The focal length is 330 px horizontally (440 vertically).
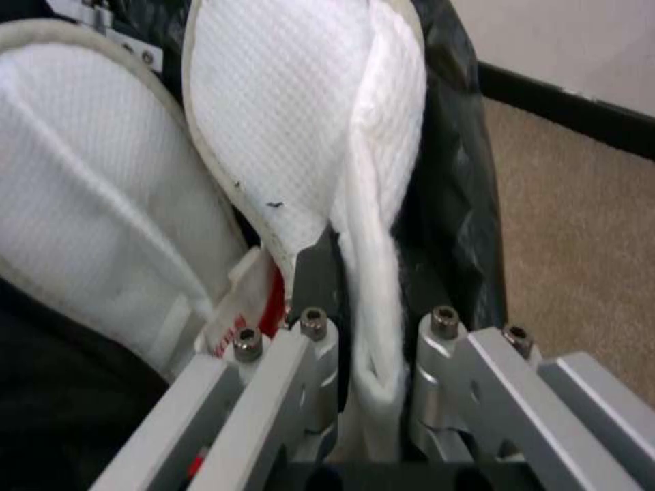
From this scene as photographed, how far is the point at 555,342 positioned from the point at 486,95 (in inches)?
16.62

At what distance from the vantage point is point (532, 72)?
25.04 inches

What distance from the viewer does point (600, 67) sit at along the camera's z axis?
568 millimetres

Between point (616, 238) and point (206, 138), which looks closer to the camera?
point (206, 138)

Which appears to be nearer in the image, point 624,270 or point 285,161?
point 285,161

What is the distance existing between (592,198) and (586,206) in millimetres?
20

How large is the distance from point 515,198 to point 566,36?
23.1cm

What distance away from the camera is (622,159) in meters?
0.59

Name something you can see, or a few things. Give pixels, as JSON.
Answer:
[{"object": "white slipper", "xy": [287, 136]}]

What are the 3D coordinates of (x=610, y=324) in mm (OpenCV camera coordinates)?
(377, 78, 446)

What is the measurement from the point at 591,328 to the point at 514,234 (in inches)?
5.54

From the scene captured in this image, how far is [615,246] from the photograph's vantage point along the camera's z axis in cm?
50.5

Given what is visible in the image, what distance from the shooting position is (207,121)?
0.14 meters

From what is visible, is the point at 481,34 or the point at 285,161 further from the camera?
the point at 481,34

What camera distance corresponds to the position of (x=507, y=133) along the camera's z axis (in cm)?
64.6

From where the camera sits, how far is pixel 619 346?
1.414ft

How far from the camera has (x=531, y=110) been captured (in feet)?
2.17

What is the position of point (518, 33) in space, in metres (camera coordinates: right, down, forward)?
(0.353, -0.297, 0.618)
